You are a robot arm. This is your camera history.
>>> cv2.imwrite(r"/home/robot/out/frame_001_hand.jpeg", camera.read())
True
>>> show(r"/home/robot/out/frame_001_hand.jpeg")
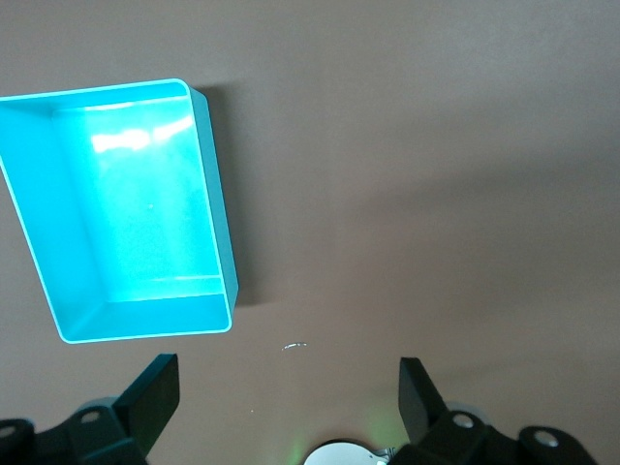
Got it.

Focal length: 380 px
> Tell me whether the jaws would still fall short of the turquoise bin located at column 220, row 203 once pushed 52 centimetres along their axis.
No
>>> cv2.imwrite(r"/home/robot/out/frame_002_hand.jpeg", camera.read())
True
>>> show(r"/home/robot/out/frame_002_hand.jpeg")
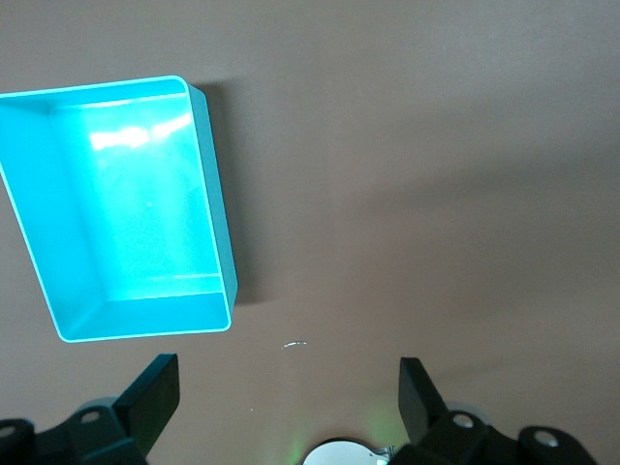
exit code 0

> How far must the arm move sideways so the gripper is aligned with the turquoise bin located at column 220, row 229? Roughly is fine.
Left by 12 centimetres
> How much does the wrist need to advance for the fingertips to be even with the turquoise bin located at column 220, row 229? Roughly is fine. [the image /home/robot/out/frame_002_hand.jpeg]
Approx. 35 centimetres
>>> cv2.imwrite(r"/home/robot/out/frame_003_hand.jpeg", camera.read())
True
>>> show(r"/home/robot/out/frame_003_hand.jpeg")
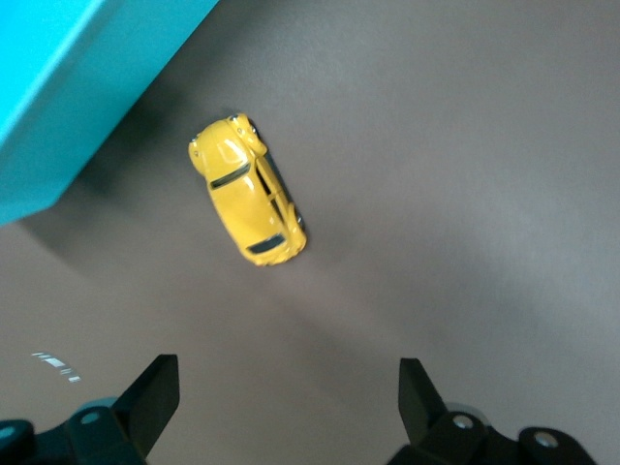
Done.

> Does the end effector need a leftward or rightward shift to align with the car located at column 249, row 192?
Left
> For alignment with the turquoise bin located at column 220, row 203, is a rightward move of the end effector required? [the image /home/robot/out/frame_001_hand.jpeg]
No
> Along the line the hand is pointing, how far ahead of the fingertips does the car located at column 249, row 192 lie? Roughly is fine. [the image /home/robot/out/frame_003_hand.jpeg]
Approx. 8 centimetres
